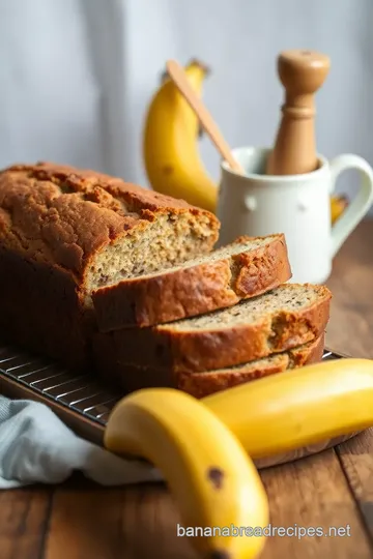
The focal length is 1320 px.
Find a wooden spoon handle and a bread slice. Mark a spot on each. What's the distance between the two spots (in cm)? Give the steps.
Wooden spoon handle: at (201, 113), depth ≈ 88.8 cm
Bread slice: at (204, 379), depth ≈ 67.8 cm
Offset across the image ≈ 16.3 cm
Depth offset = 88.8 - 67.8 = 21.0 cm
Distance = √(offset across the image² + depth offset²) = √(16.3² + 21.0²) = 26.6 cm
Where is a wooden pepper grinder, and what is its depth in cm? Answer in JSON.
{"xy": [297, 112], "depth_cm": 85.6}
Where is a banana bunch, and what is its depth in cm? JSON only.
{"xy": [182, 147], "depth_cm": 94.4}
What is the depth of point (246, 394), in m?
0.642
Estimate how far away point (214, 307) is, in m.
0.702
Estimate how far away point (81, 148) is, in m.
1.019
